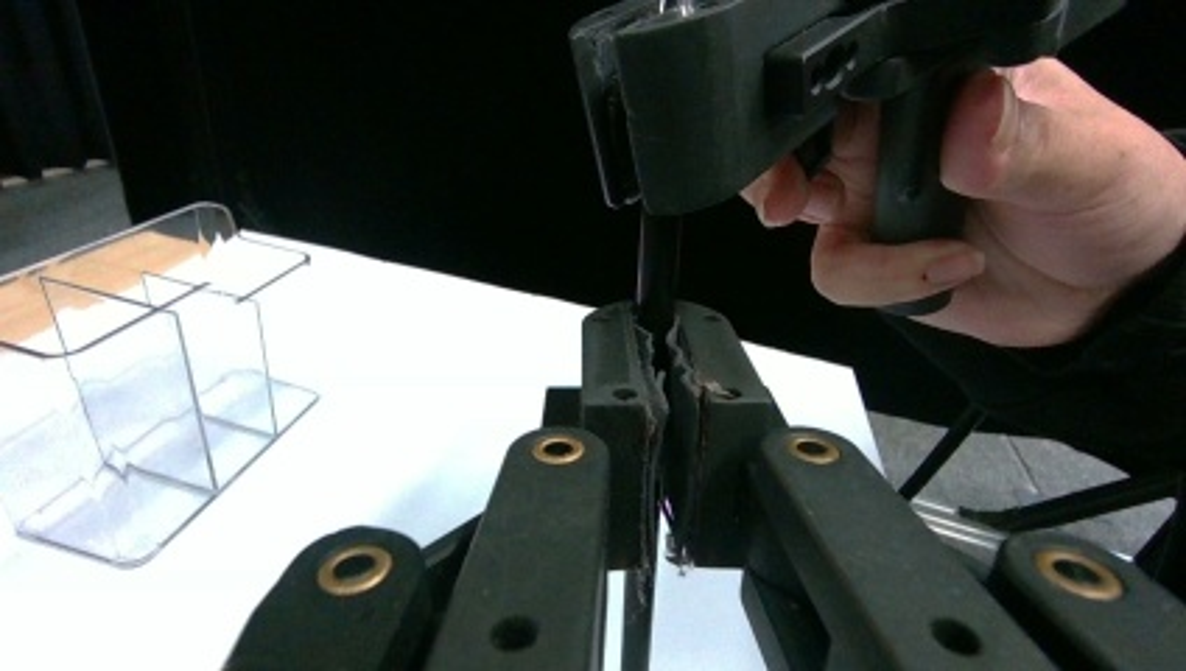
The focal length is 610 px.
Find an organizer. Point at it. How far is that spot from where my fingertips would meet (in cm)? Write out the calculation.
Where the fingertips would meet: pixel (644, 376), depth ≈ 11.4 cm
Organizer: pixel (146, 406), depth ≈ 22.5 cm
Ahead = object depth - fingertip depth = 22.5 - 11.4 = 11.1 cm
Right of the fingertips ≈ -17.6 cm
Down from the fingertips ≈ 1.9 cm
Total distance = sqrt(ahead^2 + right^2 + down^2) = sqrt(11.1^2 + (-17.6)^2 + 1.9^2) = 20.9 cm
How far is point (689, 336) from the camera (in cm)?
9.7
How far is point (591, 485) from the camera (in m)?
0.066
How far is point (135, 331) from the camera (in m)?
0.212
